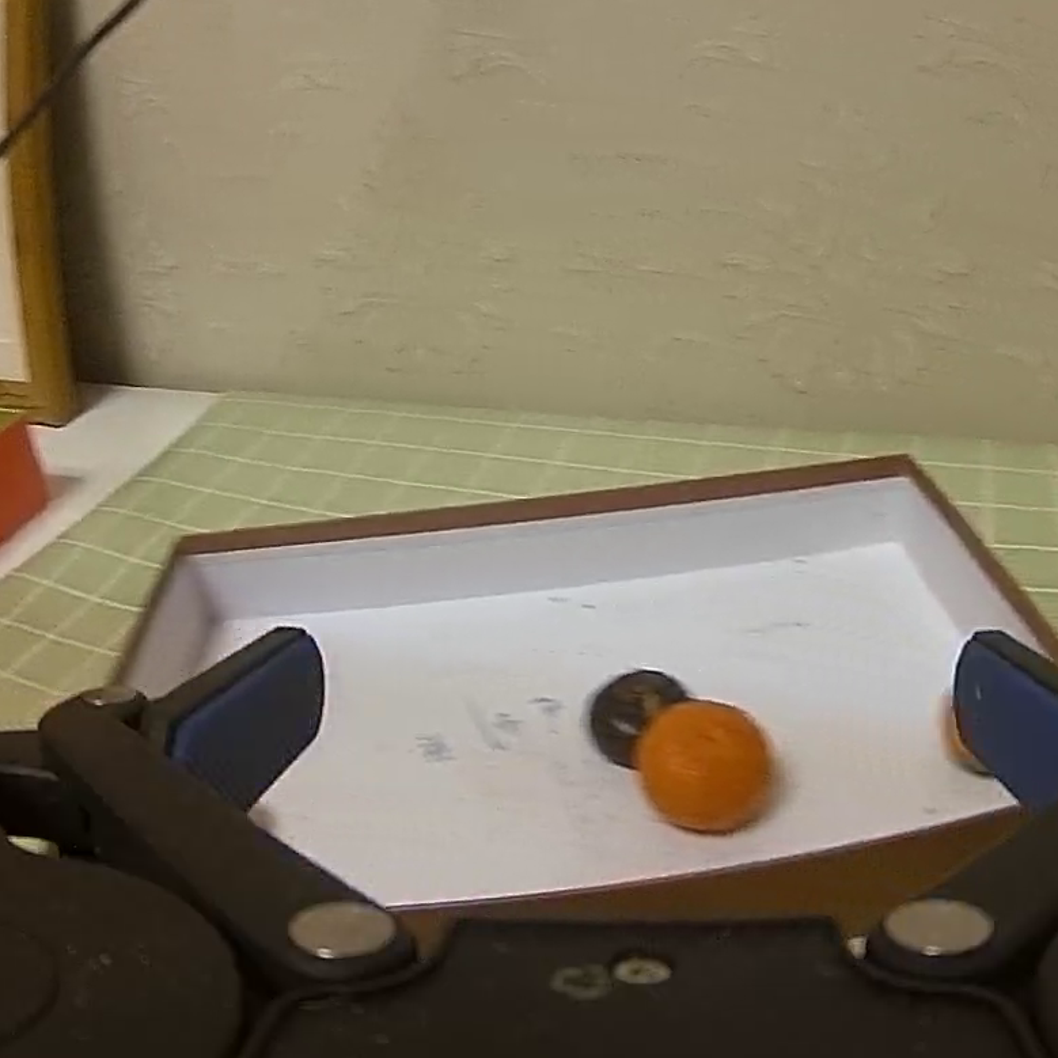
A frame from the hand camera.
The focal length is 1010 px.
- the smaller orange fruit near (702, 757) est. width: 4cm
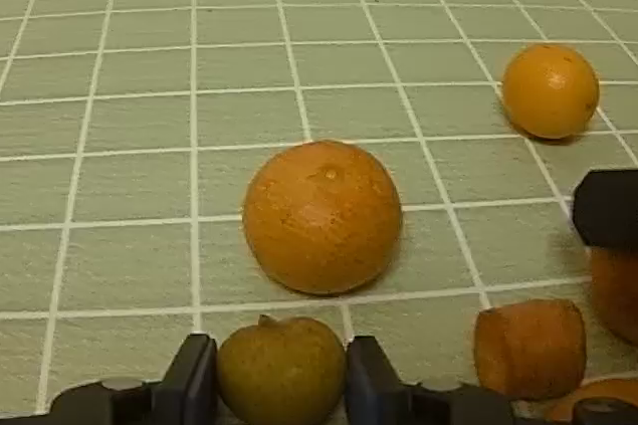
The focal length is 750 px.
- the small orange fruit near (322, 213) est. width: 4cm
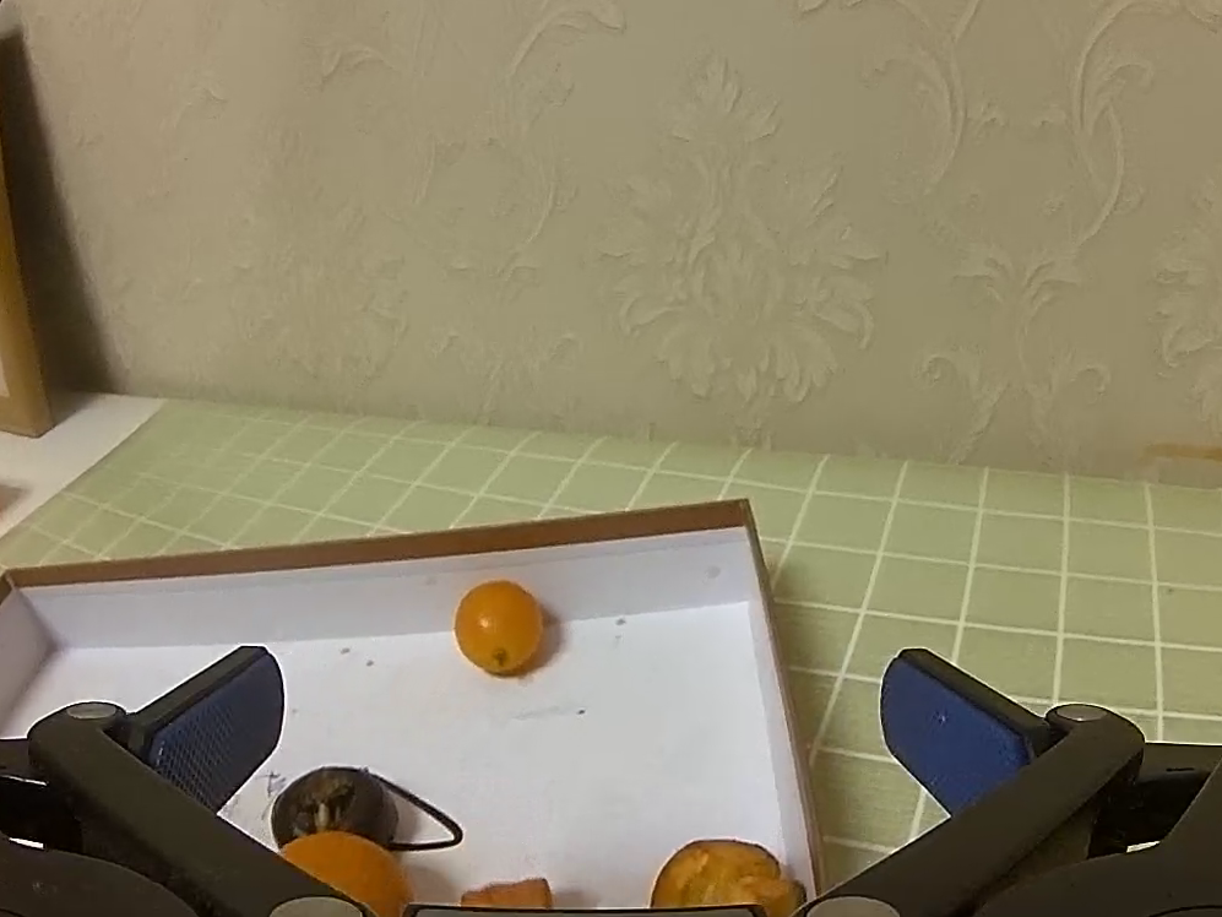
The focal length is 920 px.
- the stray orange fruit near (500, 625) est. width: 3cm
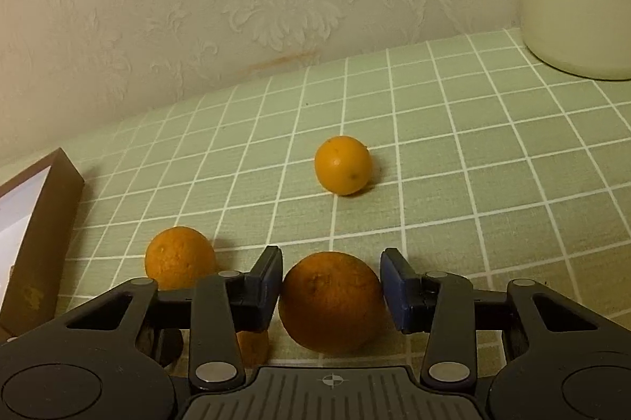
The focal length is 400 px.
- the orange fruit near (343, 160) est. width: 3cm
